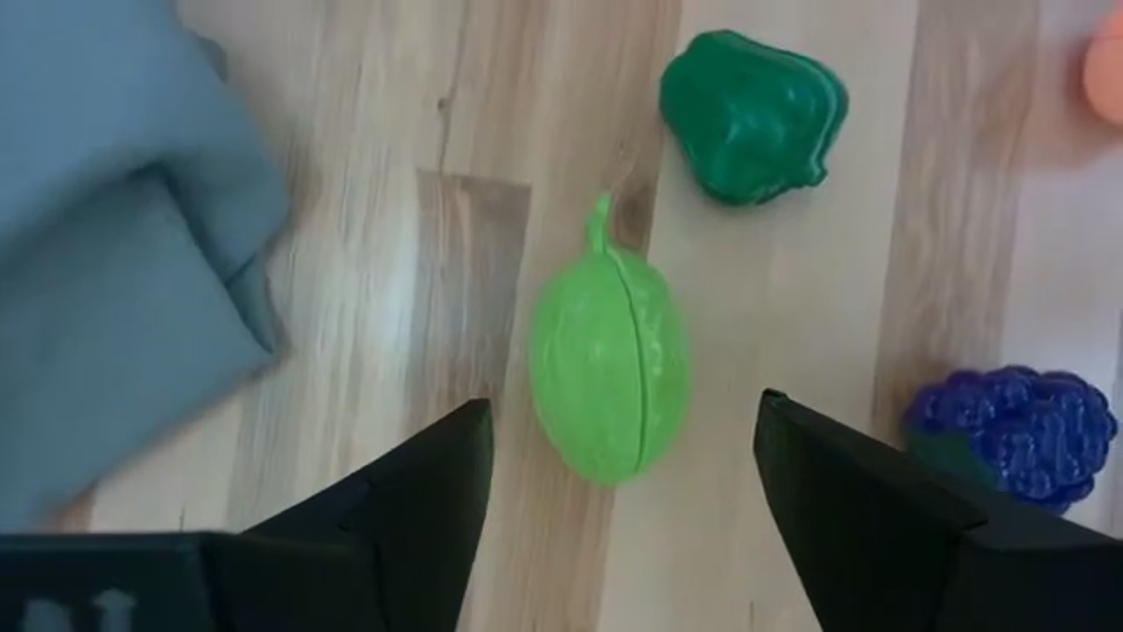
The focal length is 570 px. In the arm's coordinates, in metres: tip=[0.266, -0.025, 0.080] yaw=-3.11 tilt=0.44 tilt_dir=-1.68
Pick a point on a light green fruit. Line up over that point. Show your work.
Light green fruit: pixel (609, 367)
Where the gripper would land: (593, 406)
Error right in the picture ~ 0.004 m
Error up in the picture ~ 0.011 m
Picture right, in the arm's axes = (cos(yaw), sin(yaw)) = (cos(-3.11), sin(-3.11)) = (-1.000, -0.032)
Picture up, in the arm's axes = (-sin(yaw), cos(yaw)) = (0.032, -1.000)
Move = error right * picture right + error up * picture up = 0.004 * (-1.000, -0.032) + 0.011 * (0.032, -1.000) = (-0.004, -0.011) m
New position = tip + move = (0.266, -0.025) + (-0.004, -0.011) = (0.262, -0.036) m
Distance to move = sqrt((-0.004)**2 + (-0.011)**2) = 0.012 m
Already lined up (within 0.02 m)? 0.012 < 0.02, so yes
